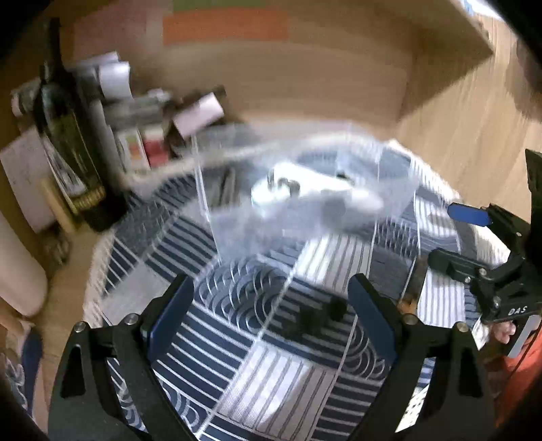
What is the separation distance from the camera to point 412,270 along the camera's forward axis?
197 millimetres

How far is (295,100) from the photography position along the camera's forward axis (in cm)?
34.5

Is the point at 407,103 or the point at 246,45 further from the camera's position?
the point at 407,103

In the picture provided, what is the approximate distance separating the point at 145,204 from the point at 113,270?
0.097 m

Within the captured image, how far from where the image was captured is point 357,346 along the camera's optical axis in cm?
14.3

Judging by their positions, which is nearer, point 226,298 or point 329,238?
point 226,298

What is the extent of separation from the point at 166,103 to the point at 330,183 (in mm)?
232

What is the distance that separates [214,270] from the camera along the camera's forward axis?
0.186 meters

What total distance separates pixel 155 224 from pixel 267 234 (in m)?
0.135

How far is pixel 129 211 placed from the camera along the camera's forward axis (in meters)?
0.226

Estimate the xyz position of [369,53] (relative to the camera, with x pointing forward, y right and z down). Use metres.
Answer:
(0.281, 0.197, -0.333)

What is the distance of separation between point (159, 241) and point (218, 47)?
11.82 inches

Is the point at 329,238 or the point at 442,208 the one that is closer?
the point at 329,238

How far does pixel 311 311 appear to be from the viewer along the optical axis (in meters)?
0.167

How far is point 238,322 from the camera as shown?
156 mm

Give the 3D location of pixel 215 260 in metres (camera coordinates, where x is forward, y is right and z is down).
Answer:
(0.193, -0.053, 0.039)

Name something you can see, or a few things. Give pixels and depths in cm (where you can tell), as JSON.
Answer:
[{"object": "white plug", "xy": [271, 193], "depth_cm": 22.2}, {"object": "blue patterned cloth", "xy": [271, 373], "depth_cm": 12.8}, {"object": "dark bottle", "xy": [71, 136]}, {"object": "clear plastic bin", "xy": [396, 190]}]

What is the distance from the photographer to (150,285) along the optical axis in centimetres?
16.7
